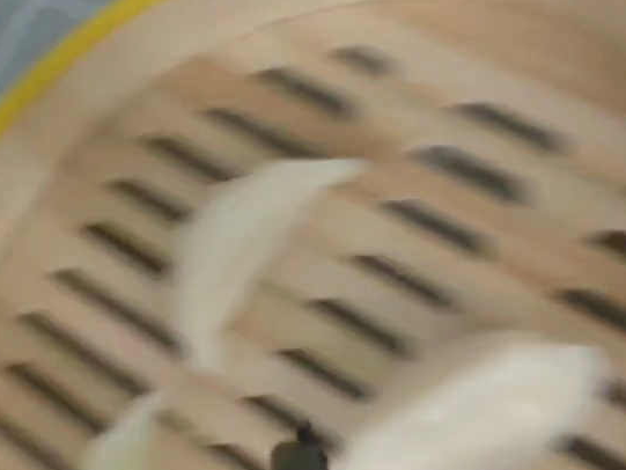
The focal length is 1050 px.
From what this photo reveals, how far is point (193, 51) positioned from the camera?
0.912 feet

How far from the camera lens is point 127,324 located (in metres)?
0.277

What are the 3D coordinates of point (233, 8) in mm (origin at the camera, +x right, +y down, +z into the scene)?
(-20, -57, 264)

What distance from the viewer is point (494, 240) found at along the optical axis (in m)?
0.257

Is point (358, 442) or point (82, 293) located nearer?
point (358, 442)

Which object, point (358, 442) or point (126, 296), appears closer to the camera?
point (358, 442)

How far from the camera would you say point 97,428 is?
0.897 ft

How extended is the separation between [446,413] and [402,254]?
49 millimetres

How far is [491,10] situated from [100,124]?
0.108 metres

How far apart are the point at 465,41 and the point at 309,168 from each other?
0.049 metres

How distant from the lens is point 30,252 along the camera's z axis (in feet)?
0.938

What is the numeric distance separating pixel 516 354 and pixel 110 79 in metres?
0.128

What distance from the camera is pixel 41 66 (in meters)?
0.264

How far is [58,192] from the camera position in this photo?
0.288 m

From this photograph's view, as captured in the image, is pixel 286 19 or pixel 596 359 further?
pixel 286 19

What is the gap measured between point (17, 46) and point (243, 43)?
0.103 meters

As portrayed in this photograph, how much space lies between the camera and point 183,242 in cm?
27.3

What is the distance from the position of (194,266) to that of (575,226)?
0.302ft

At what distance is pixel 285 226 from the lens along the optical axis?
10.65 inches

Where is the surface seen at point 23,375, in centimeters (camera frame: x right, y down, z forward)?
(-7.9, 3.9, 28.1)

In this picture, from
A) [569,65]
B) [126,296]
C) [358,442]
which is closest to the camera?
[358,442]

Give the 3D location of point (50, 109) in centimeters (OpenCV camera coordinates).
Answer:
(-6.9, -3.3, 27.1)

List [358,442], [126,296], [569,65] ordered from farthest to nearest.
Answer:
[126,296], [569,65], [358,442]
